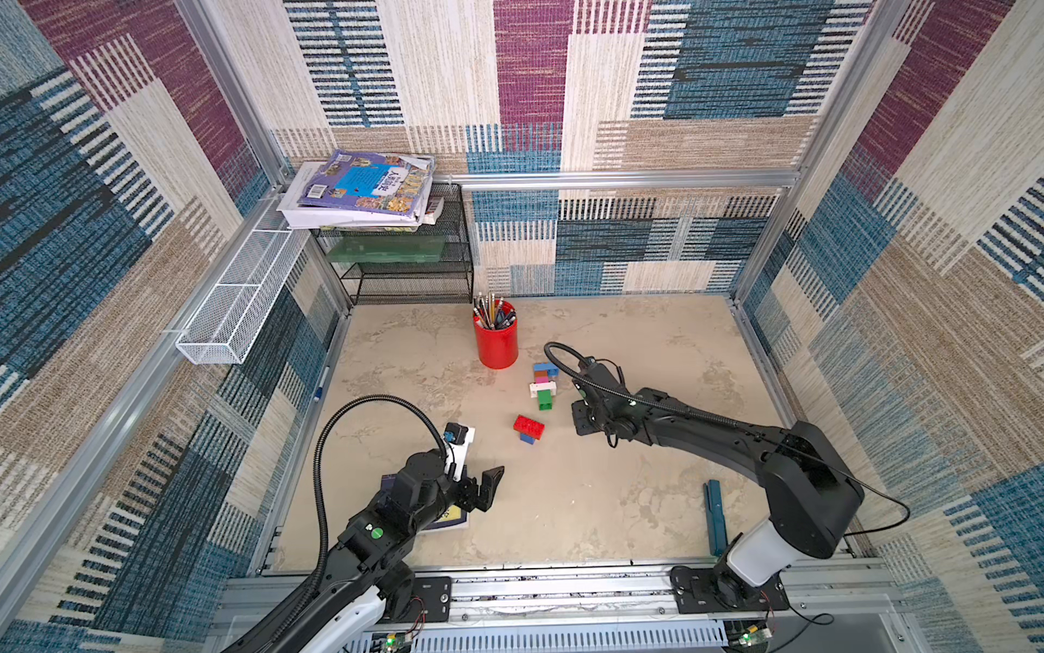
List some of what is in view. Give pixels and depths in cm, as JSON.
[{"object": "red pencil cup", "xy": [498, 349], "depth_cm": 103.1}, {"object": "pencils in cup", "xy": [490, 312], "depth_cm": 102.5}]
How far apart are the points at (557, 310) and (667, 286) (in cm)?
35.5
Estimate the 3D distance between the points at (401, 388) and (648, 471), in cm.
62.6
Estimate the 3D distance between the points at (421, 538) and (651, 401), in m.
0.533
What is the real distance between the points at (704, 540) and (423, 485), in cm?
57.6
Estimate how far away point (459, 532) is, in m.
0.824
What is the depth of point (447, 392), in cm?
103.5
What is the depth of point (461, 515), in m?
0.822
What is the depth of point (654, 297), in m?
1.252
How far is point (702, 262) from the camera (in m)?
1.189
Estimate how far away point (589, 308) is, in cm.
122.6
